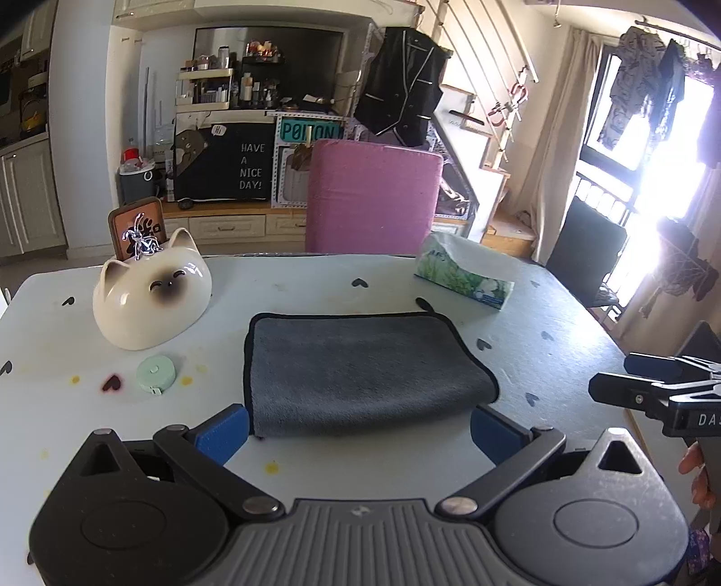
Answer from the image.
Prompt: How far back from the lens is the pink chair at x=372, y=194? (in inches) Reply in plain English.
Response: Maybe 66.1 in.

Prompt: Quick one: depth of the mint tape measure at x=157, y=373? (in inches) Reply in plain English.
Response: It's about 13.1 in away.

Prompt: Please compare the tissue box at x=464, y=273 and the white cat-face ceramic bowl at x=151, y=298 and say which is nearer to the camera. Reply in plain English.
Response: The white cat-face ceramic bowl is in front.

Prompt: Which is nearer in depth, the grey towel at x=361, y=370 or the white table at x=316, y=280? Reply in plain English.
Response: That would be the grey towel.

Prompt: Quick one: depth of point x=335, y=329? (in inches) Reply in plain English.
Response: Looks like 17.6 in.

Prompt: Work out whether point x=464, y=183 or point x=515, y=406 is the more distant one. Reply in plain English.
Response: It's point x=464, y=183.

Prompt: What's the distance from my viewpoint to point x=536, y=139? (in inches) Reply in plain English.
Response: About 89.8 in from the camera.

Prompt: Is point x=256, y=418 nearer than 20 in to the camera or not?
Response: yes

